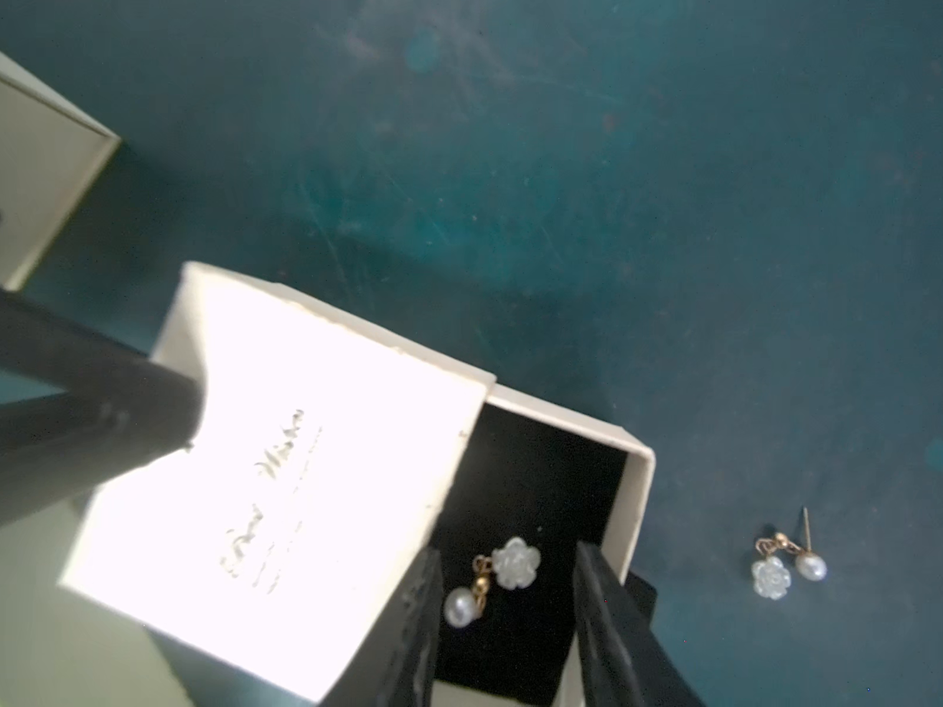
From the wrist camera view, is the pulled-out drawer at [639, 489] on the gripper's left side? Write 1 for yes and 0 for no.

0

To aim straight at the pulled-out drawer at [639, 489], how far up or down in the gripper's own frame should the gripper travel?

It's 1.0 cm up.

